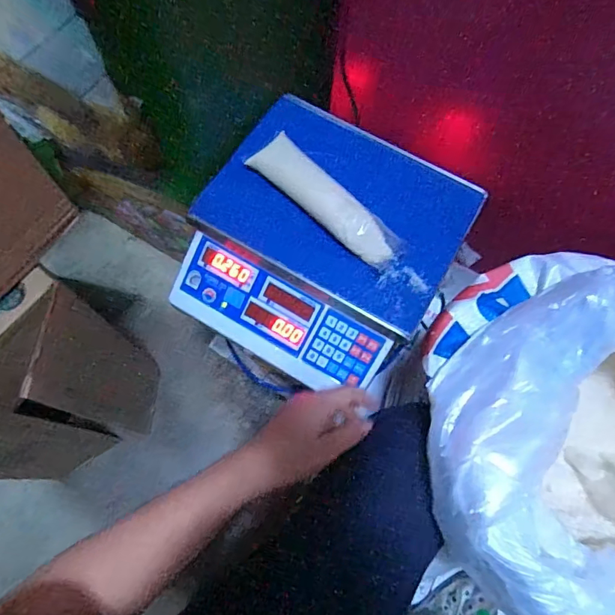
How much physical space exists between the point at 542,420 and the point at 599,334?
0.312 feet

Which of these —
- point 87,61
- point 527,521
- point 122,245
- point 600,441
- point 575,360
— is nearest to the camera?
point 527,521

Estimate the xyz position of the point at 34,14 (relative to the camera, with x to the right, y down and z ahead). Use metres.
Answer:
(-0.375, -0.402, 0.627)

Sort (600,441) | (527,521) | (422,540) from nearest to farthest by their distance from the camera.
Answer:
1. (527,521)
2. (422,540)
3. (600,441)

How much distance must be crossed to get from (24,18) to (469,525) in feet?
2.687

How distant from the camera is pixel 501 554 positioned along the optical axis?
0.360 meters

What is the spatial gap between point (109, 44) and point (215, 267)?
0.405 m

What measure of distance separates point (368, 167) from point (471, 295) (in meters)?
0.207

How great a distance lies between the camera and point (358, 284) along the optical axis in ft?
1.753

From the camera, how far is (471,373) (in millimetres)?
433

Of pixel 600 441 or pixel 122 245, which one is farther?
pixel 122 245

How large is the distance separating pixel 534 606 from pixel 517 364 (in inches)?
7.59

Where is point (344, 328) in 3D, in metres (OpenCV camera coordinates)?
(0.044, 0.025, 0.540)

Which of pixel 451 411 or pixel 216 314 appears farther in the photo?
pixel 216 314

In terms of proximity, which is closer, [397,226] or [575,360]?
[575,360]

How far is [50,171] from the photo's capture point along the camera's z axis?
816mm

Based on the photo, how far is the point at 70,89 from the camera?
0.715 meters

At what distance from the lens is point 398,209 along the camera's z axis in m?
0.576

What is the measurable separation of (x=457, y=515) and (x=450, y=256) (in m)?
0.290

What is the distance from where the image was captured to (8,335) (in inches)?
20.05

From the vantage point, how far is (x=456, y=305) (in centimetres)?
53.8

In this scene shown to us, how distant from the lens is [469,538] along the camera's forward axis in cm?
37.4

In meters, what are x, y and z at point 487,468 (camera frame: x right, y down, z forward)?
(0.152, 0.136, 0.386)
